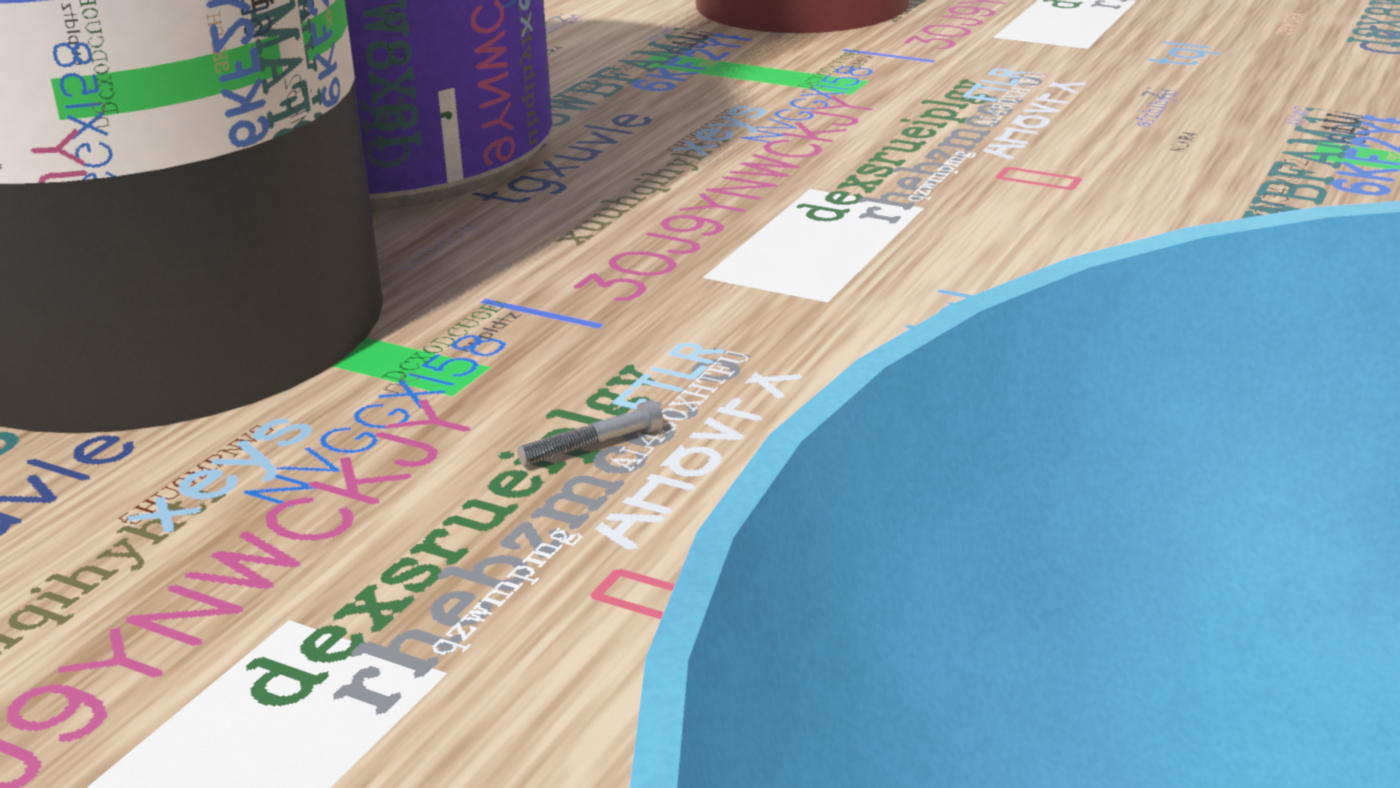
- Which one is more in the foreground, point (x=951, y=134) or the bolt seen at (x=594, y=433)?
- The bolt seen at (x=594, y=433).
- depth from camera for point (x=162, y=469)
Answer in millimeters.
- 237 millimeters.
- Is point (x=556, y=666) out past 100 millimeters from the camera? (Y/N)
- Y.
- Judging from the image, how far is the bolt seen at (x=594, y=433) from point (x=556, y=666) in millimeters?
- 50 millimeters.
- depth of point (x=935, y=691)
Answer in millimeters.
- 147 millimeters.
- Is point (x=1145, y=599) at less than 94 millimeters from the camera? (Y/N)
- N.
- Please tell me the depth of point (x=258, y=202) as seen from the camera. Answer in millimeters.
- 242 millimeters.
